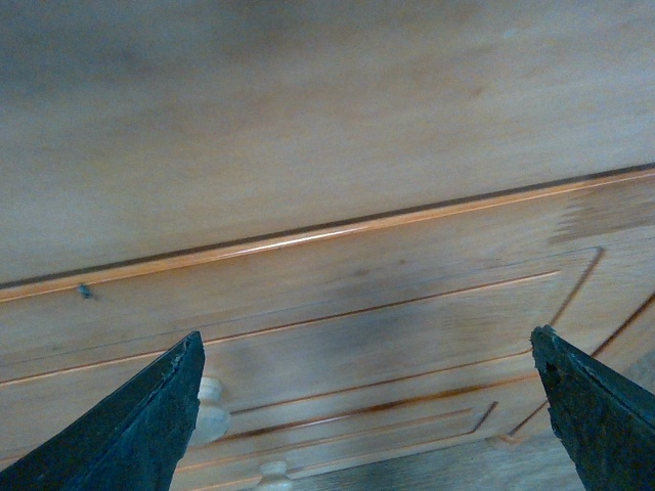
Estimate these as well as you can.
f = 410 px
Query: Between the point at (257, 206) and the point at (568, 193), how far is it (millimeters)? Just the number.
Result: 75
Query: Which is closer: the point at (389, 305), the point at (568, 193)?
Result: point at (568, 193)
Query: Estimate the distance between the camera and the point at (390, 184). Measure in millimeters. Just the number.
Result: 86
